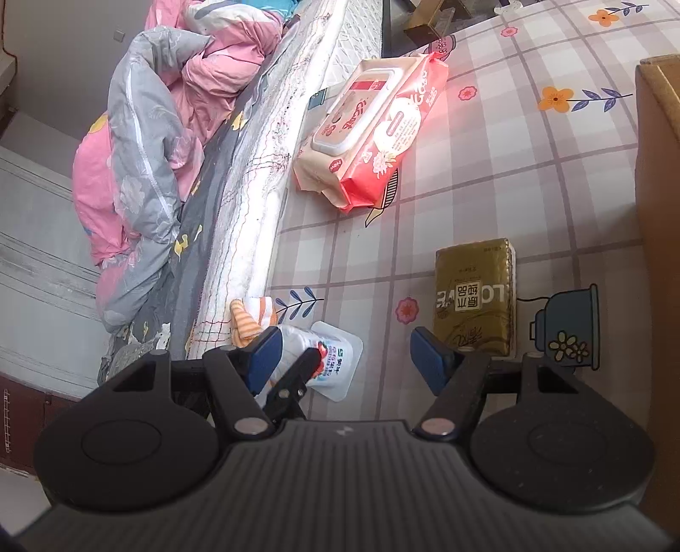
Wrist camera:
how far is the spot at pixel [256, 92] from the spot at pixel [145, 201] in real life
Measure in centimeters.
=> Close to 39.2 cm.
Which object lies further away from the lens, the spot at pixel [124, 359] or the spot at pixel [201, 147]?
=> The spot at pixel [201, 147] is further.
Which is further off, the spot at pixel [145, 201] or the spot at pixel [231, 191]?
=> The spot at pixel [145, 201] is further away.
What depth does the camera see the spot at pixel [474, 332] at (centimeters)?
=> I'd estimate 17.6 cm.
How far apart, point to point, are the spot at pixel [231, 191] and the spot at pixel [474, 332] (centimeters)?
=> Just about 46.8 cm.
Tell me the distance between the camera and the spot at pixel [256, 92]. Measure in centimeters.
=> It's 66.3 cm away.
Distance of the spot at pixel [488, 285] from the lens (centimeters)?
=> Somewhere near 17.8 cm.
